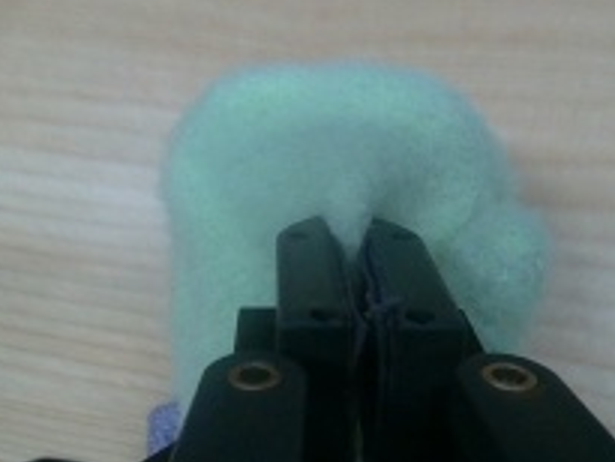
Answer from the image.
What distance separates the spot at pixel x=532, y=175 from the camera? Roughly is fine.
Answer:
The depth is 6 in.
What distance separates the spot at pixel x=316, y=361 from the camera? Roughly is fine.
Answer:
The depth is 3 in.
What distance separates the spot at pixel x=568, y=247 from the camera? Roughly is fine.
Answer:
The depth is 6 in.
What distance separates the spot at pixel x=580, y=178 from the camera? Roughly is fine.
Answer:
The depth is 6 in.
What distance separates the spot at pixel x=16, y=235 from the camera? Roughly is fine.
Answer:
The depth is 7 in.
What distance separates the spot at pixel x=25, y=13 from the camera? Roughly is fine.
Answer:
The depth is 8 in.
